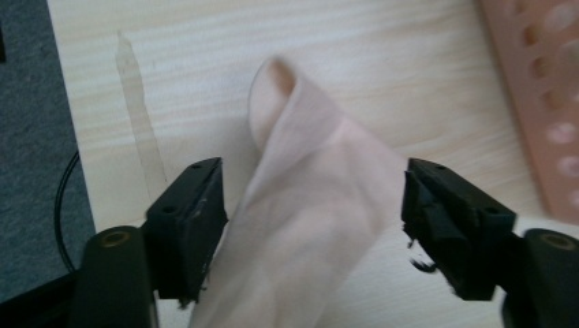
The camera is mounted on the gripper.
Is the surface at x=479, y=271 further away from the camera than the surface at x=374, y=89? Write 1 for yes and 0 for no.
0

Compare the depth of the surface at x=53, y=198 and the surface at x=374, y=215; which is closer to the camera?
surface at x=374, y=215

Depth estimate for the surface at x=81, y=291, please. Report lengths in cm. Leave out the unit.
5.2

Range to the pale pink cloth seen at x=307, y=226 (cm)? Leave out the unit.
12.4

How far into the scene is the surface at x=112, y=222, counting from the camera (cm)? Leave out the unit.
13.8

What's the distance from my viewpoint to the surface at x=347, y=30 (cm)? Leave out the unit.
15.1

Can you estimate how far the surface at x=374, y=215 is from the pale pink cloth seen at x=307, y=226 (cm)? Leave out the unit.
3.3

